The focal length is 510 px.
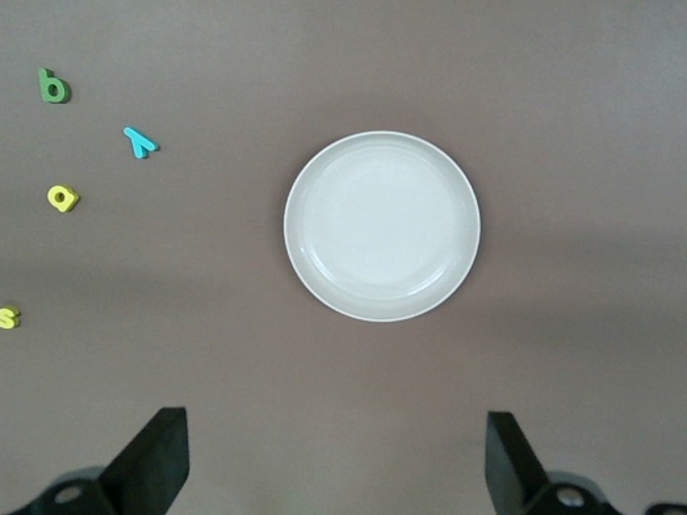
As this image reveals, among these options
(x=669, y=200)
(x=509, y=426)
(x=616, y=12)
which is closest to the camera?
(x=509, y=426)

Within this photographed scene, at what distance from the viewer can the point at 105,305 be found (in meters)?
0.592

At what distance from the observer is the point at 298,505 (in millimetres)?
646

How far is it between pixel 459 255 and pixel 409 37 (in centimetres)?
22.2

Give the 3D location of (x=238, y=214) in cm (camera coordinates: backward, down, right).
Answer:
(-54.7, -4.6, -11.1)

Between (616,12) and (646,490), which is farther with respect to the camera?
(646,490)

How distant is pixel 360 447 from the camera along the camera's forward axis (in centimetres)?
61.4

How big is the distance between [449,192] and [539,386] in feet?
0.821

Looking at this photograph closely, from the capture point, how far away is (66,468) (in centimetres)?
66.1

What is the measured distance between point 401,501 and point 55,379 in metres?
0.440

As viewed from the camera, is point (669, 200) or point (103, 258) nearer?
point (669, 200)

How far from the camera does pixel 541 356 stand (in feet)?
1.835

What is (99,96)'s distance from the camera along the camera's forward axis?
1.721 ft

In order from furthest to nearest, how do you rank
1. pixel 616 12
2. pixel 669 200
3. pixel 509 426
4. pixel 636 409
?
pixel 636 409 → pixel 669 200 → pixel 616 12 → pixel 509 426

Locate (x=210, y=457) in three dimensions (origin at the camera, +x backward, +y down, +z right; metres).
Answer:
(-0.638, 0.244, -0.161)

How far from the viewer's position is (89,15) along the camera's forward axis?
502mm

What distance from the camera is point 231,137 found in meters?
0.523

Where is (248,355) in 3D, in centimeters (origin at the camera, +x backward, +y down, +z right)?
(-59.3, 11.1, -10.7)

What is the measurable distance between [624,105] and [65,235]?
1.976ft

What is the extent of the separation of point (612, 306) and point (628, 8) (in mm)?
302

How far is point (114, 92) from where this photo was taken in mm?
522

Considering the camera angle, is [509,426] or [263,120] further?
[263,120]

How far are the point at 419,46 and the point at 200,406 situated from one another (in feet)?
1.548
